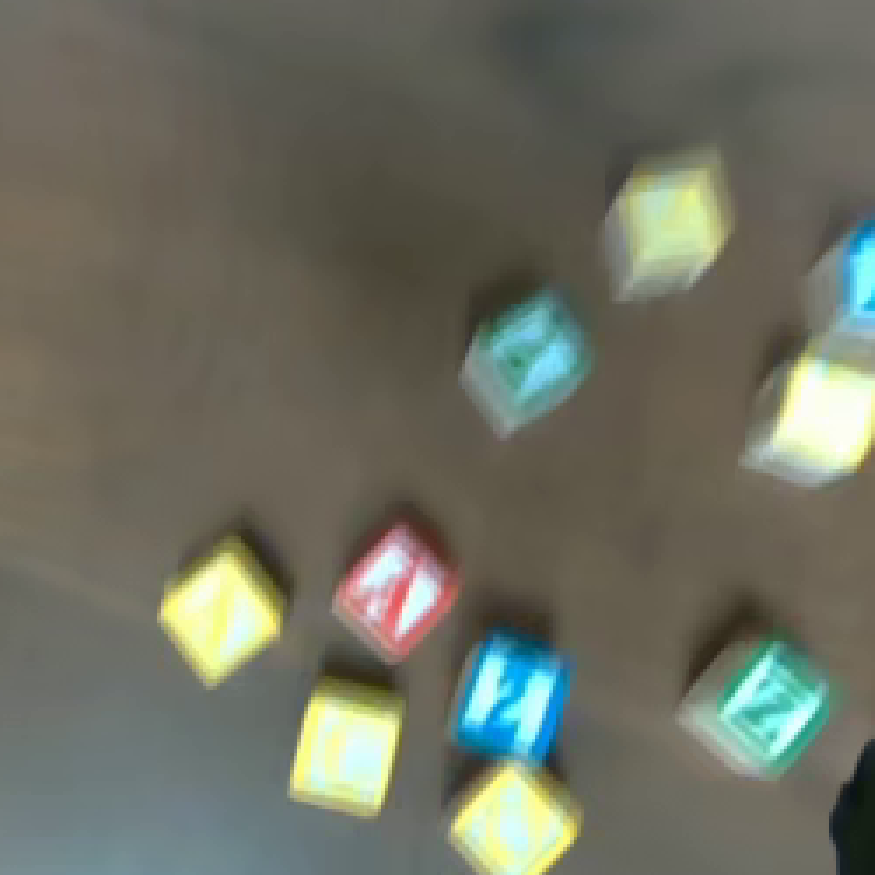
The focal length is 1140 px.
If you scatter-plot the objects' pixel coordinates on matplotlib's default y-up axes without inverting them, which of the yellow cube @ (516,827) or the red block @ (397,593) is plotted lower? the red block
Reading the photo as a north-up map, which of the yellow cube @ (516,827) or the red block @ (397,593) would you reach first when walking in from its northern edge? the red block
